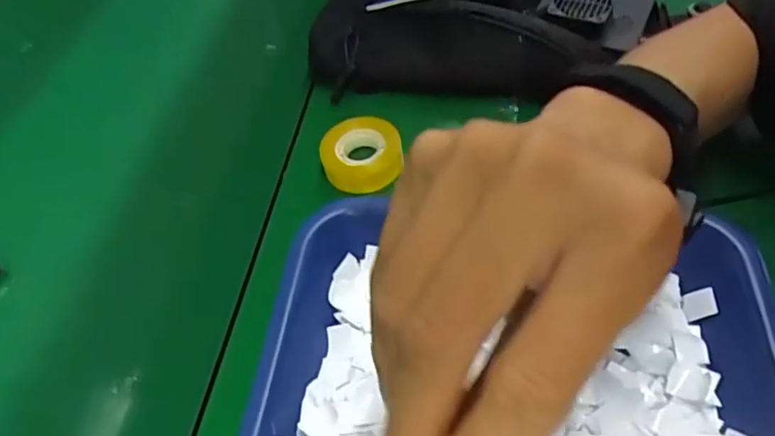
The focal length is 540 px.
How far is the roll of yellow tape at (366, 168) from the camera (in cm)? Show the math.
Edges: (319, 155), (403, 155)
Physical size ≈ 6.1 cm
Apparent size = 403 − 319 = 84 px
Depth = focal length × physical size / apparent size = 540 × 6.1 / 84 = 39.2 cm
